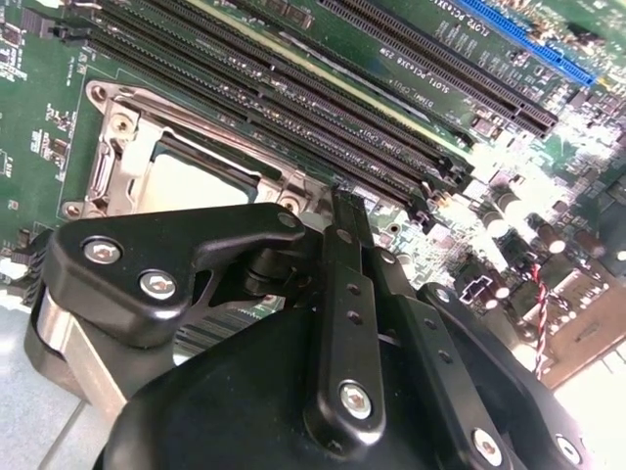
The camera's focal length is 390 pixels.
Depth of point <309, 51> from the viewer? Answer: 5.1 in.
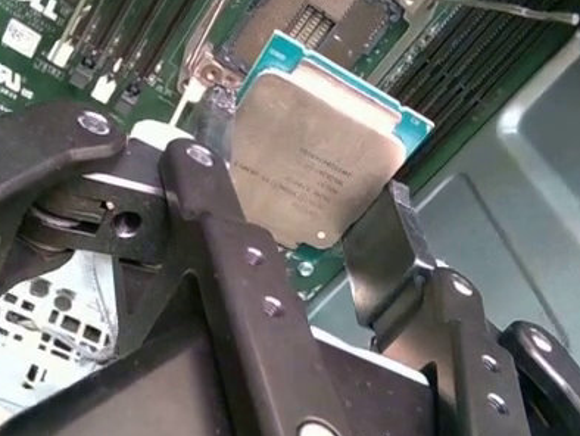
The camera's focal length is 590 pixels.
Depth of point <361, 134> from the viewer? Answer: 5.6 in.
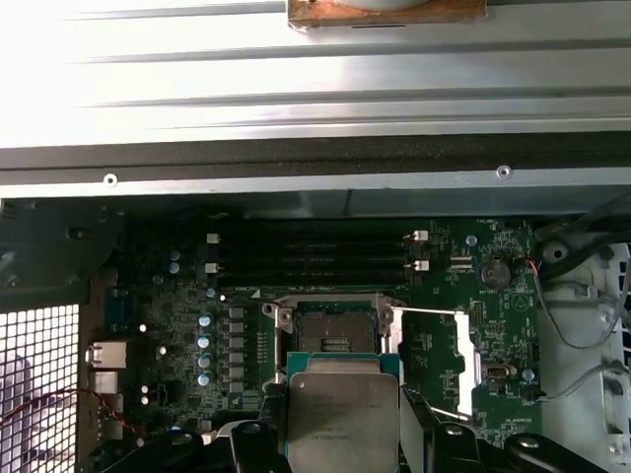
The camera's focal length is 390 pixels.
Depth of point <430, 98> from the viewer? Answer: 12.3 in.
